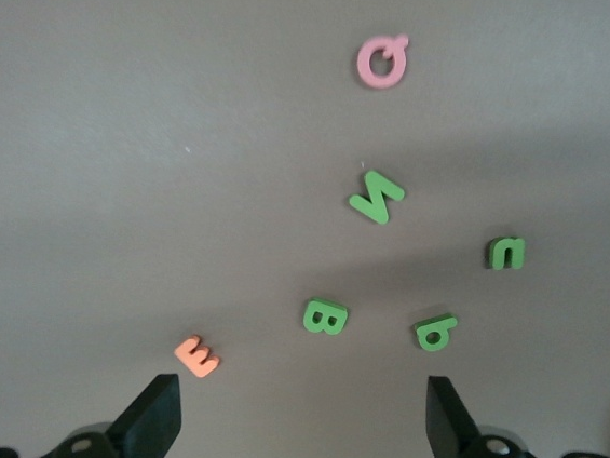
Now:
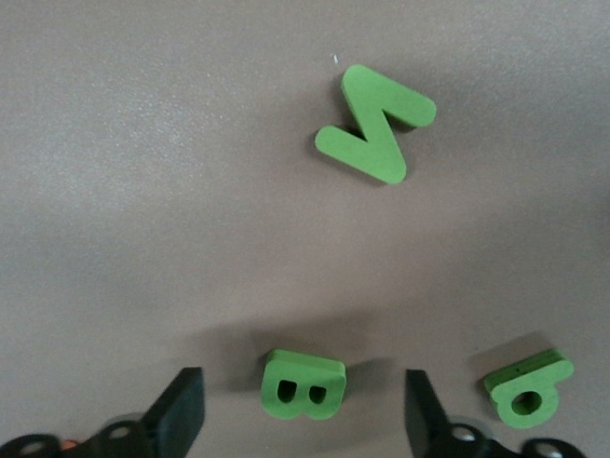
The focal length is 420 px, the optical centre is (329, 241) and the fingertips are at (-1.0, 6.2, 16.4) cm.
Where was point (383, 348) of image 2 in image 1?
[367, 302]
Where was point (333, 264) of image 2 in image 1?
[348, 257]
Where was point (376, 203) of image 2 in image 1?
[372, 231]
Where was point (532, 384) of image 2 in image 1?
[437, 328]
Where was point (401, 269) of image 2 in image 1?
[380, 264]
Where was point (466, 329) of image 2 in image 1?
[408, 299]
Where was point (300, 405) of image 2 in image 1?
[322, 325]
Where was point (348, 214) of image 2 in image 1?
[358, 234]
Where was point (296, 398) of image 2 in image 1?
[321, 322]
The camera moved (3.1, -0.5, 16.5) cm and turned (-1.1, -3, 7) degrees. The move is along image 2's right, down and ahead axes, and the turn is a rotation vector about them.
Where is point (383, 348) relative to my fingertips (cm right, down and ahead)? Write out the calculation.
Same point in image 1: (367, 302)
Lens distortion: small
With the camera's turn undone = (367, 302) rotated by (1.1, 3, -7) degrees = (396, 288)
Disparity in y = 288 - 348 = -60 px
Pixels from centre = 288 - 241 = 47 px
Depth = (focal length * move down - pixels from centre * move ahead) / disparity = (420 * (-0.5) - 47 * 16.5) / (-60) = (-210 - 775.5) / (-60) = -985.5 / (-60) = 16.4 cm
Right of the camera = (x - centre x) * depth / focal length = (383 - 329) * 16.4 / 420 = 2.1 cm
Down from the camera = (y - centre y) * depth / focal length = (348 - 241) * 16.4 / 420 = 4.2 cm
From the fingertips = (right, down, depth) - fingertips = (2.1, 4.2, 16.4) - (-1.0, 6.2, 16.4) = (3.1, -2.0, 0.0) cm
If I closed now, would that point be between the fingertips? no
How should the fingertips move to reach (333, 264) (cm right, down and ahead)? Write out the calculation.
Same point in image 1: (348, 257)
Lens distortion: small
With the camera's turn undone = (348, 257) rotated by (1.1, 3, -7) degrees = (371, 245)
Disparity in x = 371 - 333 = 38 px
Pixels from centre = 371 - 329 = 42 px
Depth = (focal length * move right - pixels from centre * move ahead) / disparity = (420 * 3.1 - 42 * 16.5) / 38 = (1302 - 693) / 38 = 609 / 38 = 16.0 cm
Right of the camera = (x - centre x) * depth / focal length = (333 - 329) * 16.0 / 420 = 0.2 cm
Down from the camera = (y - centre y) * depth / focal length = (264 - 241) * 16.0 / 420 = 0.9 cm
From the fingertips = (right, down, depth) - fingertips = (0.2, 0.9, 16.0) - (-1.0, 6.2, 16.4) = (1.2, -5.3, -0.4) cm
If I closed now, would that point be between the fingertips? no
